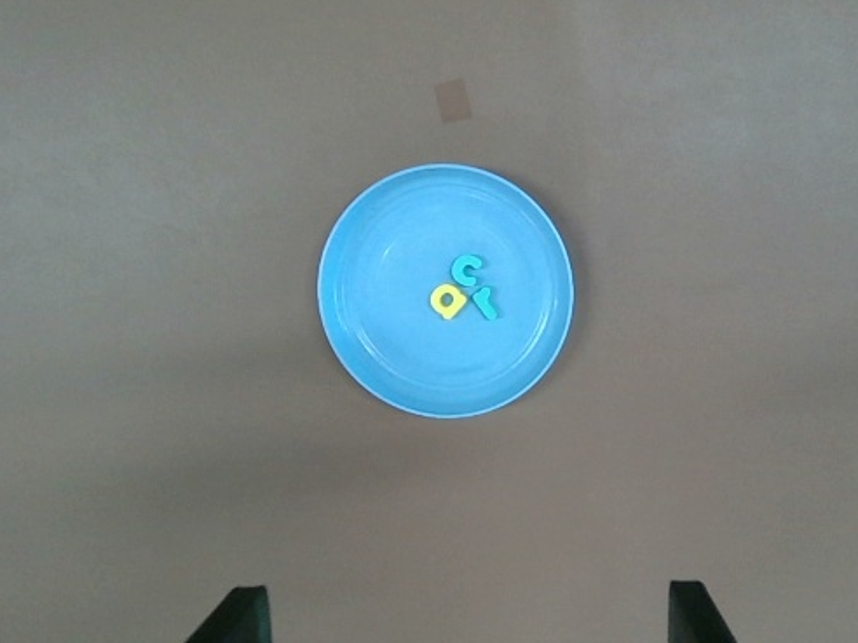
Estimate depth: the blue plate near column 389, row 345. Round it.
22 inches

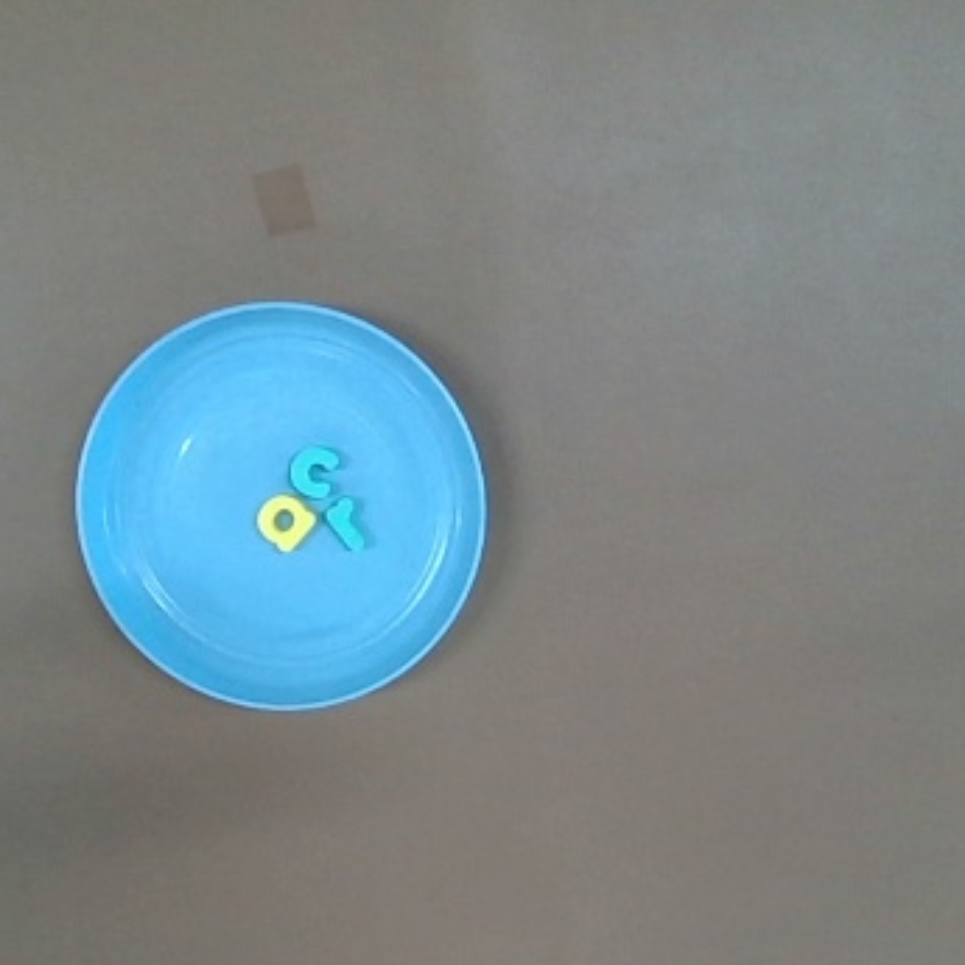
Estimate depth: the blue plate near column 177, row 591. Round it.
22 inches

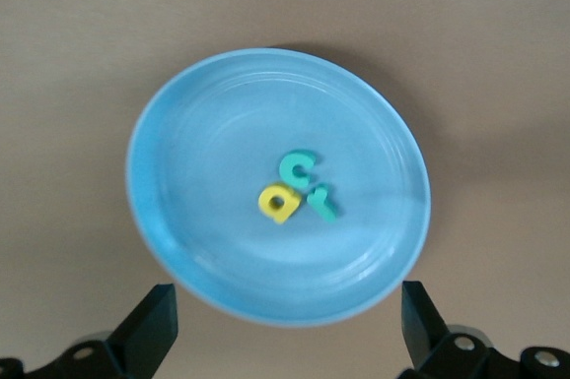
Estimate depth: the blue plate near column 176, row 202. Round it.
11 inches

